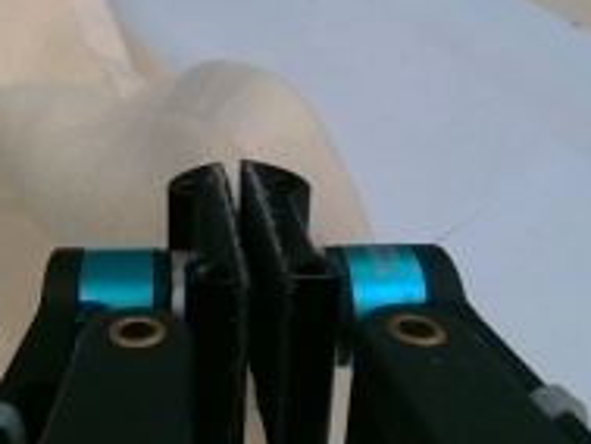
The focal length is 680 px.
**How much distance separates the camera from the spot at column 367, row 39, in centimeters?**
Roughly 40.5 cm

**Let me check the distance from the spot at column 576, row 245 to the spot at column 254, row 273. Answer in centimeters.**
Roughly 24.5 cm

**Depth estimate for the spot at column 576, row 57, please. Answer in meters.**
Roughly 0.389 m

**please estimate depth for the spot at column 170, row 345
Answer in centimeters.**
Roughly 6.8 cm

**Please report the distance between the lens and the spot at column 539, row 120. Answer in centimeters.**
Roughly 35.8 cm

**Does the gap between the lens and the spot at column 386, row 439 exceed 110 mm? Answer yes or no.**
No

